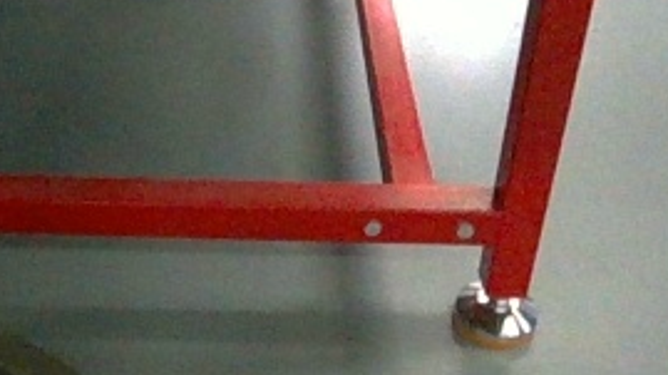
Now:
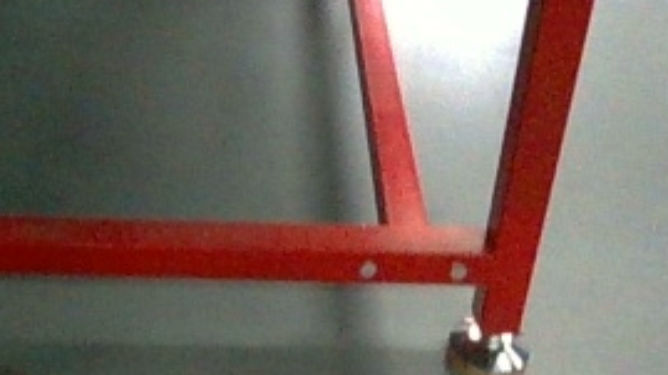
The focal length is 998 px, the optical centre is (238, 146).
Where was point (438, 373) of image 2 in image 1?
[444, 337]
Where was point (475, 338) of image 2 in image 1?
[482, 302]
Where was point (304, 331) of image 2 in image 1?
[305, 297]
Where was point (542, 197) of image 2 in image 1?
[550, 155]
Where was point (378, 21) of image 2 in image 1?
out of view
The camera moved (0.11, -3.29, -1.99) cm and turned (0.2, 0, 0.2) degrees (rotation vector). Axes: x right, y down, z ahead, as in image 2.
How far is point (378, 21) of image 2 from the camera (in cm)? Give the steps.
In image 1: out of view, so can't triangulate
Depth ≈ 130.7 cm
